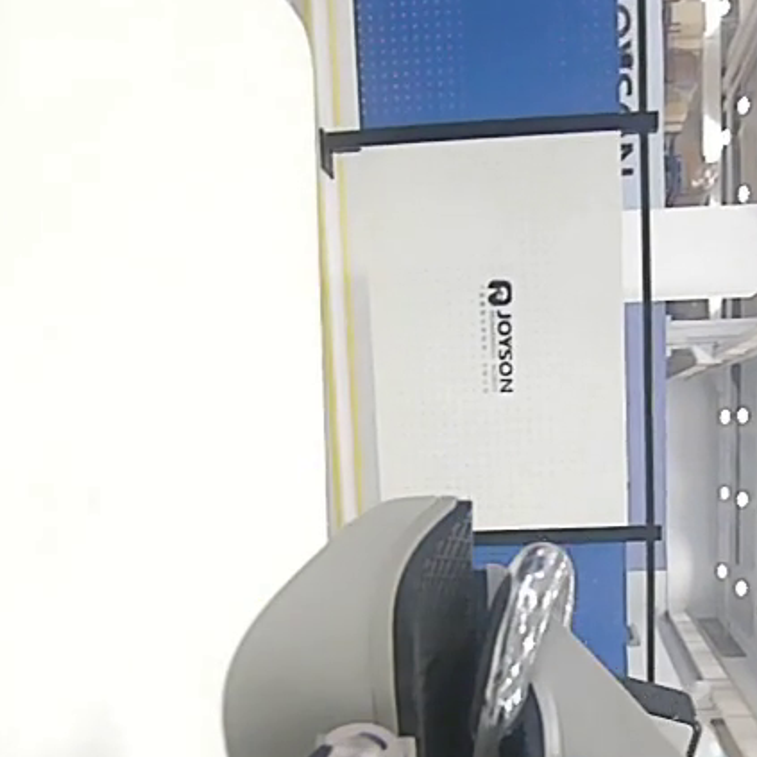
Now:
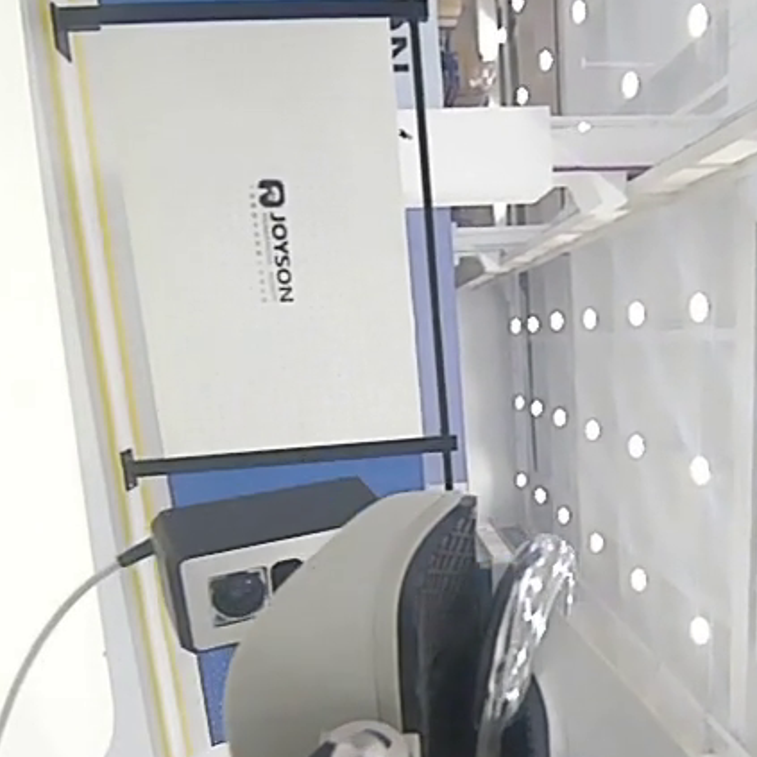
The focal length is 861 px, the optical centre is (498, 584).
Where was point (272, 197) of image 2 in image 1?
[500, 296]
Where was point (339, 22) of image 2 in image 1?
[572, 136]
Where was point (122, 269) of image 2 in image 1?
[360, 360]
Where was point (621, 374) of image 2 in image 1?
out of view
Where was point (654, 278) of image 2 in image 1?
out of view
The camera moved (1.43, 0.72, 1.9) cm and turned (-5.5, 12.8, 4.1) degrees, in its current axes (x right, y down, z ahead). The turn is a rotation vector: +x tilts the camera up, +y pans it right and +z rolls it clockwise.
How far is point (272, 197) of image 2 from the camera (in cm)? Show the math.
In image 1: (500, 296)
Lens distortion: small
Without the rotation = (500, 296) rotated by (5.5, -12.8, -4.1) degrees = (275, 199)
Parallax in x = 275 - 272 = 3 px, too small to triangulate
Depth: about 262.0 cm
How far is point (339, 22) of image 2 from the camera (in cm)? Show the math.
In image 1: (572, 136)
Lens distortion: too large to triangulate
Depth: about 250.7 cm
